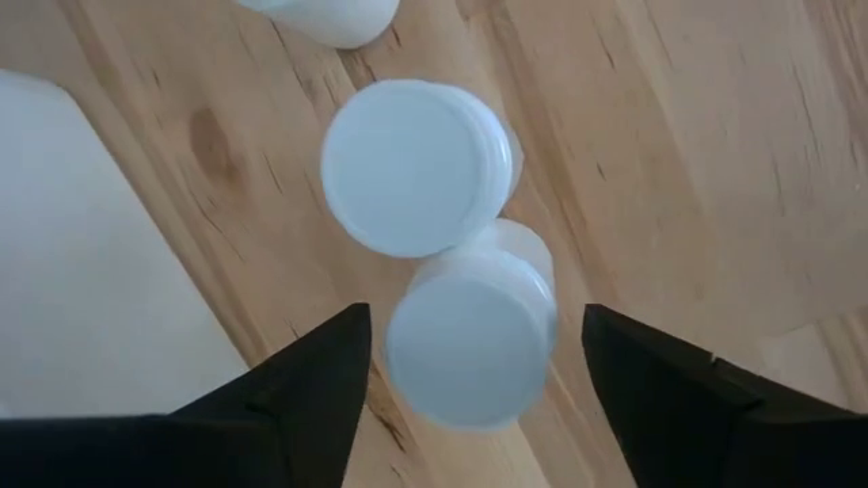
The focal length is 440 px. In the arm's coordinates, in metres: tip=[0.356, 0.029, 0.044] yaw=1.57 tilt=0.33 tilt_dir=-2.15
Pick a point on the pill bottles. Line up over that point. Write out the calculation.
Pill bottles: at (467, 332)
Where the gripper would land: (483, 320)
Gap right in the image ≈ 0.000 m
Gap up in the image ≈ 0.004 m
Image right, in the arm's axes = (cos(yaw), sin(yaw)) = (cos(1.57), sin(1.57)) = (0.001, 1.000)
Image up, in the arm's axes = (-sin(yaw), cos(yaw)) = (-1.000, 0.001)
Move = gap right * image right + gap up * image up = 0.000 * (0.001, 1.000) + 0.004 * (-1.000, 0.001) = (-0.004, 0.000) m
New position = tip + move = (0.356, 0.029) + (-0.004, 0.000) = (0.352, 0.029) m
Distance to move = sqrt((-0.004)^2 + 0.000^2) = 0.004 m
Lined up before moving (within 0.02 m)? 0.004 < 0.02, so yes
